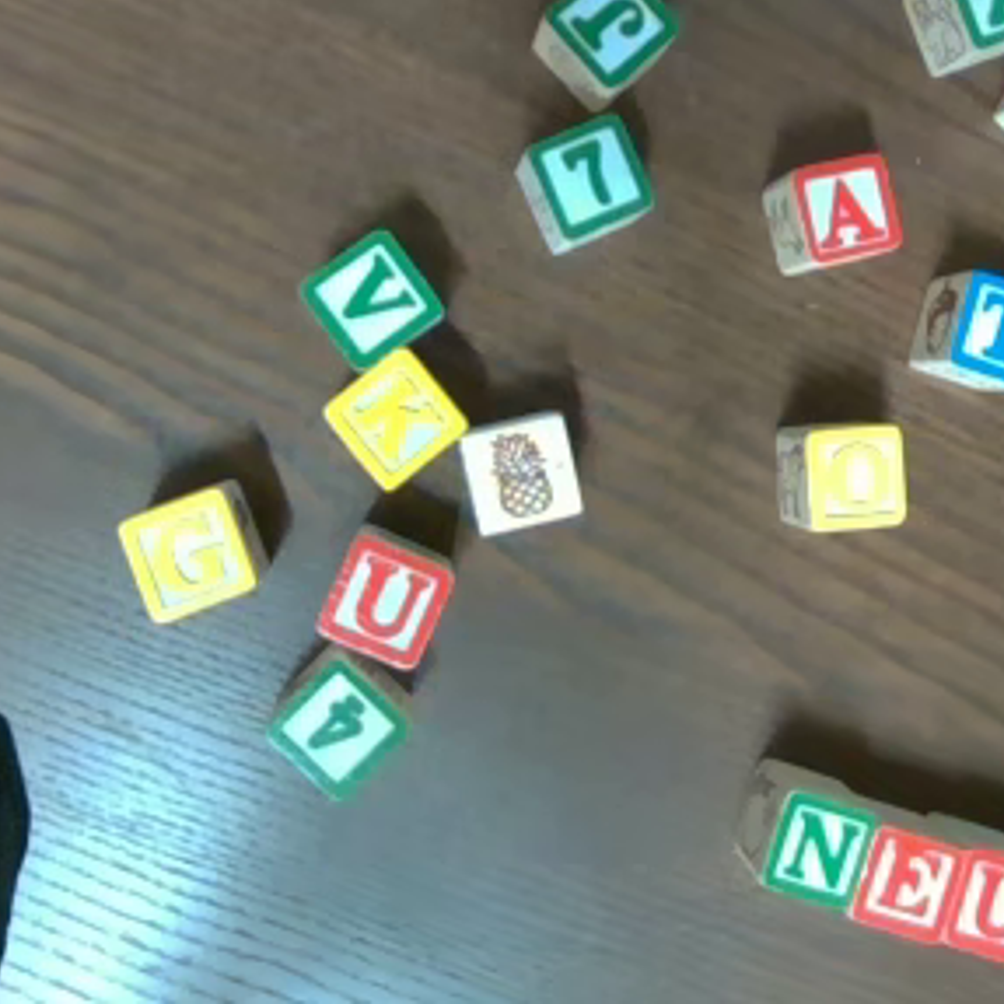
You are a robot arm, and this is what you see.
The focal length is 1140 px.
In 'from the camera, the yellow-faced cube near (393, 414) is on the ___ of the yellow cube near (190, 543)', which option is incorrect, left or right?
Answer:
left
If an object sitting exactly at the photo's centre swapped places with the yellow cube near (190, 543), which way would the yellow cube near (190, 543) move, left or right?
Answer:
right
